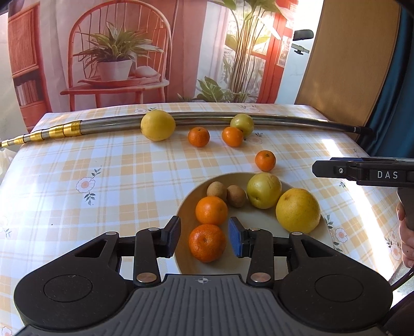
Give me the depth of the green apple at pixel (242, 123).
A) 58 centimeters
B) 96 centimeters
C) 35 centimeters
D) 157 centimeters

C

Please report the distance between the lens and the big yellow grapefruit at pixel (298, 211).
A) 20 centimeters
B) 13 centimeters

A

Guess how far the point at (126, 28) is from the lens.
A) 50 centimeters
B) 110 centimeters
C) 23 centimeters
D) 239 centimeters

A

depth check: the point at (224, 67) beyond the cream plate at pixel (236, 266)?
A) Yes
B) No

A

Find which of the lemon at pixel (158, 125) and the yellow-green apple at pixel (264, 190) lies farther from the camera.
A) the yellow-green apple
B) the lemon

B

Answer this for the image: the long metal pole at pixel (272, 120) closer to the camera than the mandarin at pixel (207, 243)?
A) Yes
B) No

B

The point at (334, 87) and the point at (304, 138): which of them is farther from the lens?
A) the point at (304, 138)
B) the point at (334, 87)

B

